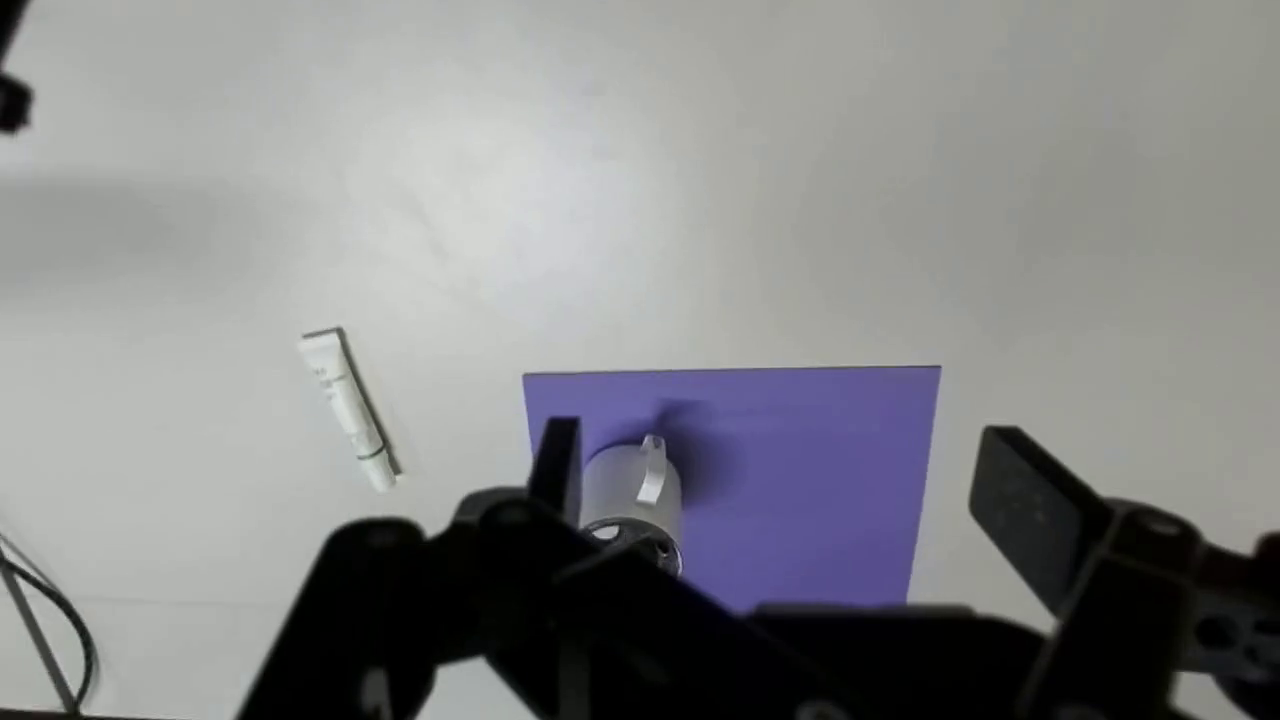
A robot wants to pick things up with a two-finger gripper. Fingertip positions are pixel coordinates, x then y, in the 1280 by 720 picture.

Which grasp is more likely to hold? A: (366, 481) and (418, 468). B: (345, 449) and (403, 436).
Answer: B

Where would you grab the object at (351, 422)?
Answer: [[333, 432], [395, 413]]

